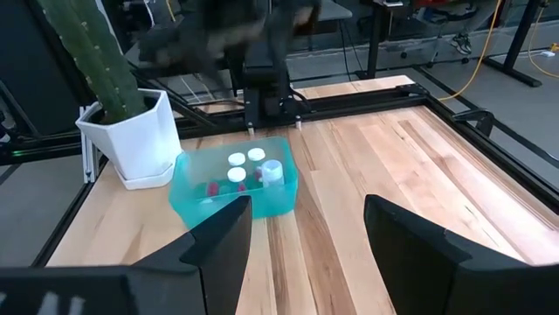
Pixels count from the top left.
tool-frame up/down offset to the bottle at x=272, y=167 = down 109 millimetres
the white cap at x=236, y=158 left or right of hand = left
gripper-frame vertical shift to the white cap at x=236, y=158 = down 107 millimetres
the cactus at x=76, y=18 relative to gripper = left 290 millimetres, up 97 millimetres and forward 318 millimetres
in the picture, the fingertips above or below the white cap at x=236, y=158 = below
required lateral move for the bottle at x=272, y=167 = left
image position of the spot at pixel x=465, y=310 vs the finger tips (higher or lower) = lower
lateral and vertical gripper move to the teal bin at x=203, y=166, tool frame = left 150 millimetres and down 127 millimetres
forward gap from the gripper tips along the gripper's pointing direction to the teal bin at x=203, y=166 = 346 millimetres
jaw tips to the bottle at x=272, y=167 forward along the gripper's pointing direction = 299 millimetres
